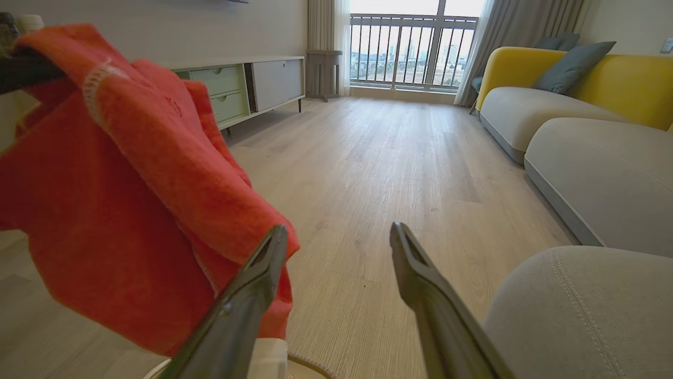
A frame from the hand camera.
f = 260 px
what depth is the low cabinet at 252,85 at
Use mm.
I'd estimate 1811 mm.
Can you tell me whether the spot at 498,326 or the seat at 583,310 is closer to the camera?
The seat at 583,310 is the nearer one.
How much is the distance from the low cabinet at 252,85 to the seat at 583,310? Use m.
Best guess: 1.955 m.
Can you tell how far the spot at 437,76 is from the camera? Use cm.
The depth is 361.0 cm.
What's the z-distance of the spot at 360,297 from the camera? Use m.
It's about 0.733 m away.
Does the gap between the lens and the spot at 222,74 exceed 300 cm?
No.
